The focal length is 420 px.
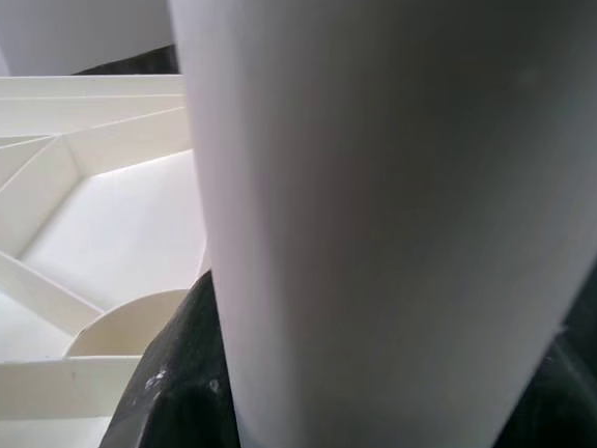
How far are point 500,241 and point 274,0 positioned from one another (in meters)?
0.034

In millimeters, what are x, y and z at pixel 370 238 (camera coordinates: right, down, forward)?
(8, 1, 45)

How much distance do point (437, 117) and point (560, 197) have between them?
19 millimetres

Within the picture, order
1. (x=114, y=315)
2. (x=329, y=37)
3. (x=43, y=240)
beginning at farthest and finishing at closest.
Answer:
(x=43, y=240)
(x=114, y=315)
(x=329, y=37)

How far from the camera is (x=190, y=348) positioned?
2.48 inches

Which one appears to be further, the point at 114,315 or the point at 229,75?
the point at 114,315

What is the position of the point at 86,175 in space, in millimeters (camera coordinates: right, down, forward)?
(-145, -33, 288)

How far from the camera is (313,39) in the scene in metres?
0.038

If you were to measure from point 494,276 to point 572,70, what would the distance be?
0.075ft

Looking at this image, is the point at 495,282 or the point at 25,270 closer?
the point at 495,282

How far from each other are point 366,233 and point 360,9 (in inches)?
0.86

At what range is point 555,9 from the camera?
0.116ft

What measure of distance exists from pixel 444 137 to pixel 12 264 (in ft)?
0.713

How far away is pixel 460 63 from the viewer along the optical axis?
3.7 centimetres

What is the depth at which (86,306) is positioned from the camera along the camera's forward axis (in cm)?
17.0

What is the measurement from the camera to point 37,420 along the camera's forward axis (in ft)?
0.465

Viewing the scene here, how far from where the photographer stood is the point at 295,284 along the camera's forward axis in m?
0.050

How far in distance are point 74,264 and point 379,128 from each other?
21.4 centimetres

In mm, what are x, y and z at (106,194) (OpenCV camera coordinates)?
(-122, -19, 267)

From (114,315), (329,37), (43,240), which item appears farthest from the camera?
(43,240)

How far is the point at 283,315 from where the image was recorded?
0.053m

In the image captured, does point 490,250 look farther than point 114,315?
No

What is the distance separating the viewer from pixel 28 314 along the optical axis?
19.4 cm
